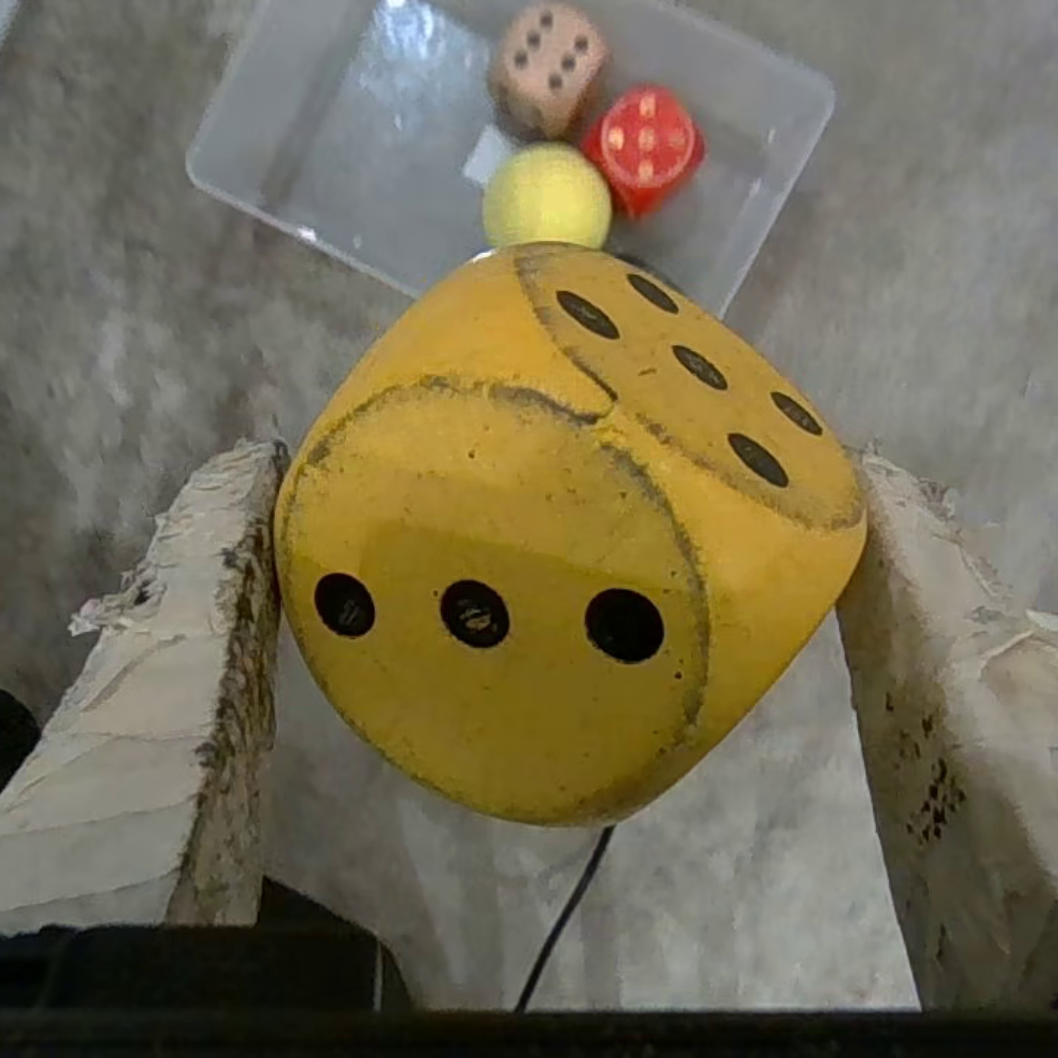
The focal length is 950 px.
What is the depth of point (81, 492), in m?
0.547
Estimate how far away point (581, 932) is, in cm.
55.1
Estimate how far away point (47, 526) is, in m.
0.550
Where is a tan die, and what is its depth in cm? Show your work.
Location: (545, 66)
Opposite edges: (496, 53), (593, 86)
Size in the image = √((593 − 496)² + (86 − 53)²) = 102 px
Actual size ≈ 5.1 cm
Distance = focal length × actual size ÷ size in the image = 950 × 5.1 ÷ 102 = 47.5 cm
